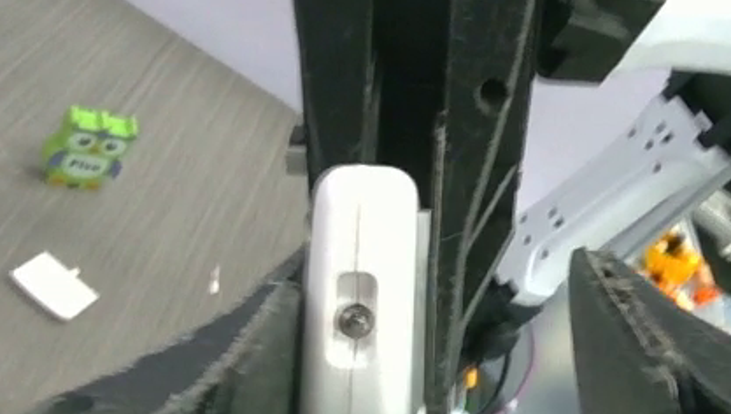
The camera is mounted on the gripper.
farthest of pixel (262, 302) and pixel (35, 200) ... Pixel (35, 200)
range to pixel (51, 346) ... 53.6 cm
pixel (419, 262) depth estimate ... 12.8 cm
pixel (591, 337) z distance from camera ... 11.7 cm
estimated depth of pixel (582, 100) ... 85.4 cm
pixel (204, 125) camera distance ... 76.7 cm
